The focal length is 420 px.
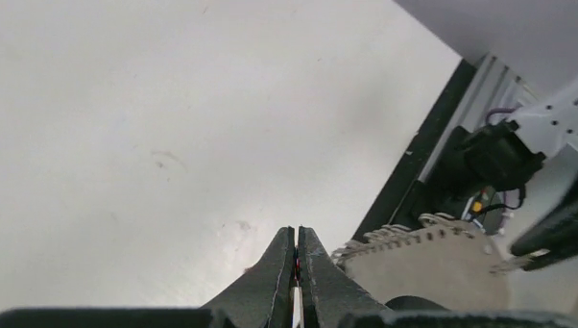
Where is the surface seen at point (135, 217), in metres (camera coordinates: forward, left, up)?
(0.451, 0.164, -0.058)

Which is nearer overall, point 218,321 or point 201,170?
point 218,321

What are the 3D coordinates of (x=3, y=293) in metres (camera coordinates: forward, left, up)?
(0.386, 0.265, -0.120)

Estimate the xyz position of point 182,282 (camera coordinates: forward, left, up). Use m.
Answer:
(0.437, 0.112, -0.125)

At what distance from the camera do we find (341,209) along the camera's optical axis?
1.741 ft

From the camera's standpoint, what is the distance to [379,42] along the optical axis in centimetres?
68.3

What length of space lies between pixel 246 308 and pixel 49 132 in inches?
18.36

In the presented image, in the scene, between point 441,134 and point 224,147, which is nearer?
point 224,147

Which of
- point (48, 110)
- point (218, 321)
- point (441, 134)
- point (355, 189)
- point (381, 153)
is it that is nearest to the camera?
point (218, 321)

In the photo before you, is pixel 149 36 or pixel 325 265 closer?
pixel 325 265

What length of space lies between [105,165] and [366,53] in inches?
16.53

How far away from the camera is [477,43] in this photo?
76.7cm

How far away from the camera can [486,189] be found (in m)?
0.595

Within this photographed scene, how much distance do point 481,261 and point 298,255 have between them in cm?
9.7

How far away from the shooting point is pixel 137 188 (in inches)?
18.37

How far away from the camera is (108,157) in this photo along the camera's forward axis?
47.1cm

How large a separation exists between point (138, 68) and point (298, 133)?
0.709 feet

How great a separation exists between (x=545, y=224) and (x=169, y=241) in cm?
38.2

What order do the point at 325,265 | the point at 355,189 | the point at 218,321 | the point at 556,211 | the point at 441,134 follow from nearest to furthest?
1. the point at 218,321
2. the point at 325,265
3. the point at 556,211
4. the point at 355,189
5. the point at 441,134

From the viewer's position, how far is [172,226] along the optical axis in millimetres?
459

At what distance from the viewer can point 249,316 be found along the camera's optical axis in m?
0.072

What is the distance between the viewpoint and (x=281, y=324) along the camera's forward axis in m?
0.065

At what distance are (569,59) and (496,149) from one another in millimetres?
378
